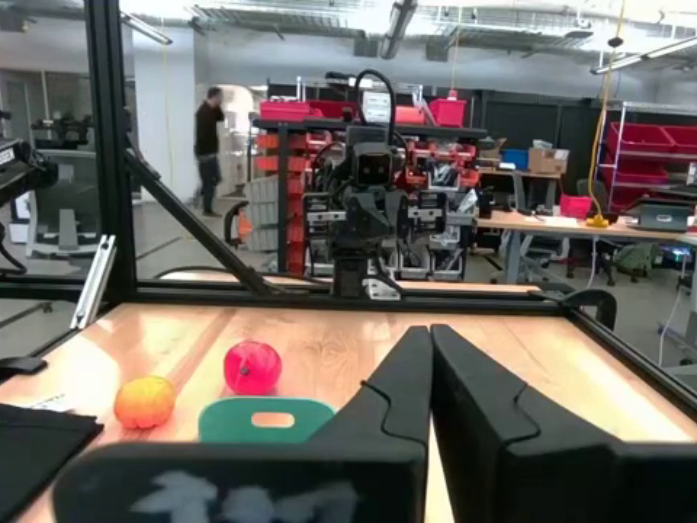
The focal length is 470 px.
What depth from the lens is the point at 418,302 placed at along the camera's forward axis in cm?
75.5

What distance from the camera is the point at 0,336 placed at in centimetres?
255.3

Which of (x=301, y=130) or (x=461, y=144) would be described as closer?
(x=461, y=144)

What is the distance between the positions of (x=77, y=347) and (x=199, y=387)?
0.633 ft

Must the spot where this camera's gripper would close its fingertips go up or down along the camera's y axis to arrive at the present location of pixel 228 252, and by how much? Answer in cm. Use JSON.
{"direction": "up", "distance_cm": 3.4}

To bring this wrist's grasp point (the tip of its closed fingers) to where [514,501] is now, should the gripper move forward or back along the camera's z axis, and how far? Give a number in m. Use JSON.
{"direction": "back", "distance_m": 0.055}

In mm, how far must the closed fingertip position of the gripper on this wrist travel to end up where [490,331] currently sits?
604

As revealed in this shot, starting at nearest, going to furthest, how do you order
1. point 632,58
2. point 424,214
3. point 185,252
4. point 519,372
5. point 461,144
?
point 519,372
point 424,214
point 461,144
point 185,252
point 632,58

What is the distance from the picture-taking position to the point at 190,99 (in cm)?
497.9

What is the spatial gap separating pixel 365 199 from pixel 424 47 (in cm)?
470.3

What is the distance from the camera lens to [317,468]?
0.113 ft

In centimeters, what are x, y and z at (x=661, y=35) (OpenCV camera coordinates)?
(306.4, -221.3, 435.1)

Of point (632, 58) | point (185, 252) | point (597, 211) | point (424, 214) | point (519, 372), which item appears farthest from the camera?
point (632, 58)

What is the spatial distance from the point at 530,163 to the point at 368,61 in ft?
7.337

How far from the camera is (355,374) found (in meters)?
0.546

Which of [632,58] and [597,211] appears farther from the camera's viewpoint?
[632,58]

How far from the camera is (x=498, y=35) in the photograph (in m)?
4.602

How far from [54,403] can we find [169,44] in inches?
204.72

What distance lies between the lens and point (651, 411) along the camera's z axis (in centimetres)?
47.0

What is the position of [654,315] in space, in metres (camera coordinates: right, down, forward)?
(2.069, 0.369, 3.014)

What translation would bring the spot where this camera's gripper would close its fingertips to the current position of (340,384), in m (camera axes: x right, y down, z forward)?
(-0.026, 0.117, 0.414)

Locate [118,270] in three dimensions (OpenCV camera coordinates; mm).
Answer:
(-350, 15, 740)

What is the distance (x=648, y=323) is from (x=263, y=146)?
261.6cm

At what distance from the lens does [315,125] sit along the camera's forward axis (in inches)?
94.39

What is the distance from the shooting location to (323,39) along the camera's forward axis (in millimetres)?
4863

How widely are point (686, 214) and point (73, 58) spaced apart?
16.905ft

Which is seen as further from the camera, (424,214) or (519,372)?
(424,214)
